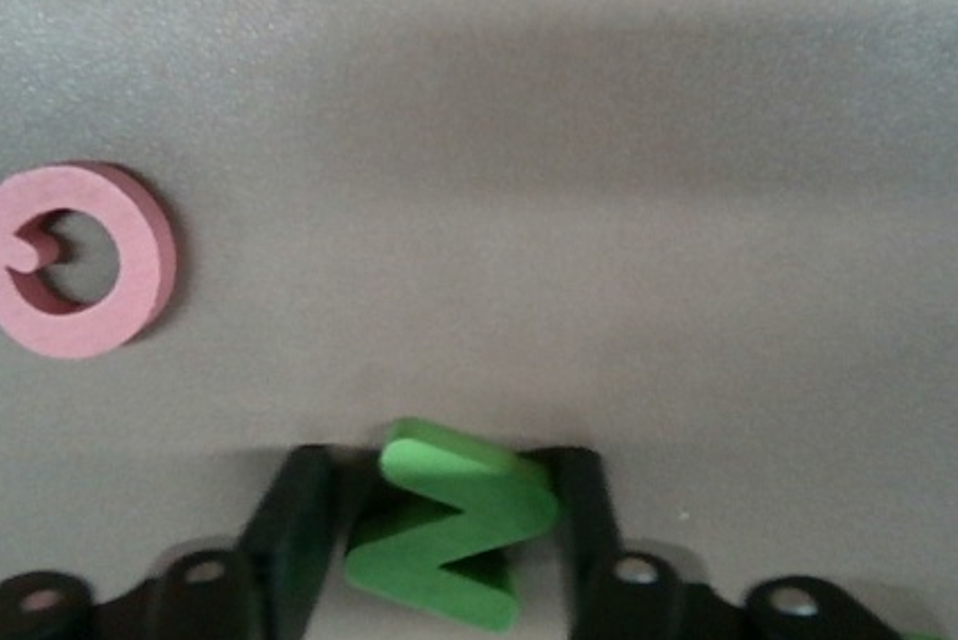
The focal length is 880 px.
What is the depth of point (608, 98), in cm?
14.5
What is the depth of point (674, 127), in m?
0.146
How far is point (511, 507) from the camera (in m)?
0.148
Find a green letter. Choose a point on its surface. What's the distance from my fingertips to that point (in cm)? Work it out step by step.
Where the fingertips would meet: pixel (442, 530), depth ≈ 16.4 cm
Green letter: pixel (446, 534), depth ≈ 14.8 cm
Ahead = object depth − fingertip depth = 14.8 − 16.4 = -1.6 cm
Right of the fingertips ≈ 0.2 cm
Down from the fingertips ≈ -0.5 cm
Distance = √(ahead² + right² + down²) = √((-1.6)² + 0.2² + (-0.5)²) = 1.7 cm
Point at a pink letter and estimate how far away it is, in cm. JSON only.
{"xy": [68, 258], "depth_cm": 14.9}
